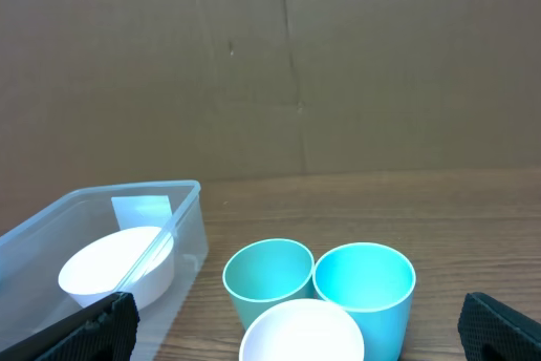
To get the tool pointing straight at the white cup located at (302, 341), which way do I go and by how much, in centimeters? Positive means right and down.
(+0.5, +11.3)

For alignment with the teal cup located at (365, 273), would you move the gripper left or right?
right

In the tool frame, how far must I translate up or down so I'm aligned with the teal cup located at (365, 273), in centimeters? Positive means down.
+11.9

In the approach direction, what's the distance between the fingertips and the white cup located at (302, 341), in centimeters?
8.9

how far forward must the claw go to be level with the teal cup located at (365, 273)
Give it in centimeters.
16.6

